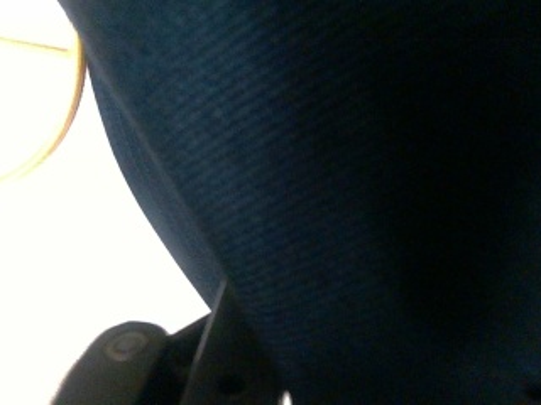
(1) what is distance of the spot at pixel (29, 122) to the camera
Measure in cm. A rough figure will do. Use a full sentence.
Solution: Measured from the camera, the spot at pixel (29, 122) is 19 cm away.
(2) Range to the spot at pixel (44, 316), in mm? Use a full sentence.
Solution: Along the camera's viewing axis, the spot at pixel (44, 316) is 223 mm out.
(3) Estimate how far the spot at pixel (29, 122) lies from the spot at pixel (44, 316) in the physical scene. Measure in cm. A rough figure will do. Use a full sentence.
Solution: Taking depth into account, the spot at pixel (44, 316) and the spot at pixel (29, 122) are 11 cm apart.
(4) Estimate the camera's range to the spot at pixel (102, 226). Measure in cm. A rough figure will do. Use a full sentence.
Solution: The depth of the spot at pixel (102, 226) is 20 cm.
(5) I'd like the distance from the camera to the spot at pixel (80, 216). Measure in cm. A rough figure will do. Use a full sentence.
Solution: The spot at pixel (80, 216) has a depth from the camera of 20 cm.
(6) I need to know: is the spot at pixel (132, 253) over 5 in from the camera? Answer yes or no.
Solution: Yes.
